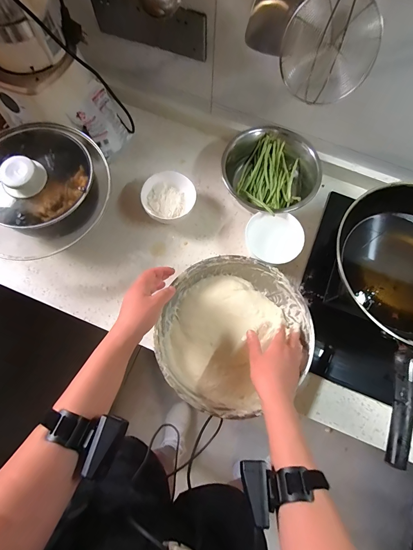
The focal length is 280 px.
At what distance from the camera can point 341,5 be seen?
0.450m

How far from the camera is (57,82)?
23.98 inches

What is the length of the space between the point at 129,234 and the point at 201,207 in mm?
192

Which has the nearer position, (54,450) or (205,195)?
(54,450)

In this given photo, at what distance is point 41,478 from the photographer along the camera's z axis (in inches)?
12.82

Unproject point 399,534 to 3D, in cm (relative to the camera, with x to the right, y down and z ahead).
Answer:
(76.0, 102.1, 112.1)

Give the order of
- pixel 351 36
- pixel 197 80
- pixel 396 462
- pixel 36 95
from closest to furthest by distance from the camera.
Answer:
pixel 396 462 → pixel 351 36 → pixel 36 95 → pixel 197 80

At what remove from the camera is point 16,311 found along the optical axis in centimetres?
102.2

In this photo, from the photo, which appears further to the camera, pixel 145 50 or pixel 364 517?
pixel 364 517

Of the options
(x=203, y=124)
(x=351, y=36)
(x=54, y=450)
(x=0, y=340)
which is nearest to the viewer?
(x=54, y=450)

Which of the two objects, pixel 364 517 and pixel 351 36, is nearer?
pixel 351 36

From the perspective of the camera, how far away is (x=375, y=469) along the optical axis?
1161mm

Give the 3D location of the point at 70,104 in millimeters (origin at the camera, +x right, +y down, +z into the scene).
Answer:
(-312, -390, 652)

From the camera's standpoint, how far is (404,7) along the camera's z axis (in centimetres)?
51.4

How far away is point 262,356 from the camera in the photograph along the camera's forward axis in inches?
19.26

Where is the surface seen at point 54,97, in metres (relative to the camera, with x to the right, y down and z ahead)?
(-0.332, -0.389, 0.625)

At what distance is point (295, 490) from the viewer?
0.348 metres

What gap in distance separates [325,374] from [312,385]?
0.036 metres

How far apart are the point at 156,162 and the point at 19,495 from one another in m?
0.733

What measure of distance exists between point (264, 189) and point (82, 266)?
47.8cm

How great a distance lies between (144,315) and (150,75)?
59.8 centimetres

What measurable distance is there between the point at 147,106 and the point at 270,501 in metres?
0.843

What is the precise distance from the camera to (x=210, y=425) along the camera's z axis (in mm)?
1327
